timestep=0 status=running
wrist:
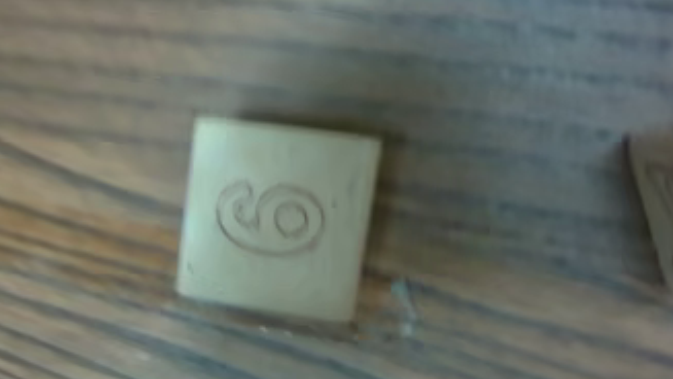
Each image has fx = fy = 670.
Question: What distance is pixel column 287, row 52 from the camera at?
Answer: 5.4in

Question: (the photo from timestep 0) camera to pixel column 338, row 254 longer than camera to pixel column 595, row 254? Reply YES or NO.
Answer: NO

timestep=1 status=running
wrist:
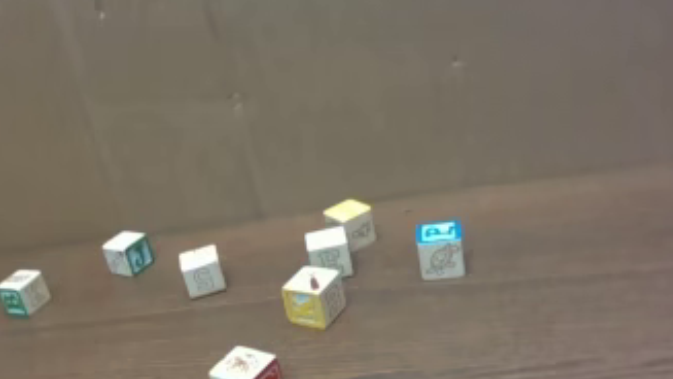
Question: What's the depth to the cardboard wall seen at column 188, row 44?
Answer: 23.0in

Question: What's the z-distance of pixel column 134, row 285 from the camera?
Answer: 22.1in

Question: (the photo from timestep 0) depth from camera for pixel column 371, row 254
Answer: 5.5in

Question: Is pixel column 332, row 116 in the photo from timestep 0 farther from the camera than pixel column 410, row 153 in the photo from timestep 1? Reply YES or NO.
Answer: NO

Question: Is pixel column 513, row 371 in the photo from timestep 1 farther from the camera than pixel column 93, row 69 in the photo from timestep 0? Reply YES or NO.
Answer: YES

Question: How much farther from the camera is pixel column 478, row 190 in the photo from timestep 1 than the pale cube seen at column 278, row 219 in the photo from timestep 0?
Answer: 19.9in

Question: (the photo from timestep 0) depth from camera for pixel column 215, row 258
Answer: 4.4in

